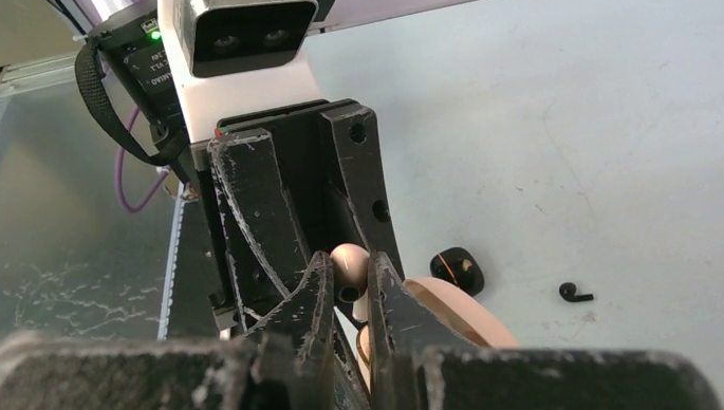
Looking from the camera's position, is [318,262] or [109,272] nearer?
[318,262]

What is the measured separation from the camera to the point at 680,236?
449 millimetres

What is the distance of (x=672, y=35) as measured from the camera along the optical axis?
1.944ft

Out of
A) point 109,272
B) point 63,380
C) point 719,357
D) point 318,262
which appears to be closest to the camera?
point 63,380

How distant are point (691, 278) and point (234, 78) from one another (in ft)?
1.482

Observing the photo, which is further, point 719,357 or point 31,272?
point 31,272

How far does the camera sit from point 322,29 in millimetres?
781

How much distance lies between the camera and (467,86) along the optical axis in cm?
60.4

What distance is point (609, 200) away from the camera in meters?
0.482

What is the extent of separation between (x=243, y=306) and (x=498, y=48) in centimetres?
56.5

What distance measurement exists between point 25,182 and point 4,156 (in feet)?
0.273

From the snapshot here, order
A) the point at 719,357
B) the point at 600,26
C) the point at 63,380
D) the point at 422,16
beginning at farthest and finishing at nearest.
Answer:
the point at 422,16, the point at 600,26, the point at 719,357, the point at 63,380

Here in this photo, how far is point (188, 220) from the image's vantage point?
55.5 cm

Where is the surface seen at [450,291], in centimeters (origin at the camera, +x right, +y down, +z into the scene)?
(3.0, 2.9, 15.5)

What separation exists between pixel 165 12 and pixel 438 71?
0.504m

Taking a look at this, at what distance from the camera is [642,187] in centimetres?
48.4

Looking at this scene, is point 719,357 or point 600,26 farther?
point 600,26

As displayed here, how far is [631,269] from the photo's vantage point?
43.9cm

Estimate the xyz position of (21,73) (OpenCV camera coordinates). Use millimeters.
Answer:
(-611, -236, 799)

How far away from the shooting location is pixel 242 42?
0.517 feet

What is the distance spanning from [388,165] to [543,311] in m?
0.239

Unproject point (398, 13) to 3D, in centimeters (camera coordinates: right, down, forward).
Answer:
(6.4, -33.2, 78.7)

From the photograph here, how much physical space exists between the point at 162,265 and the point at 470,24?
0.535 m
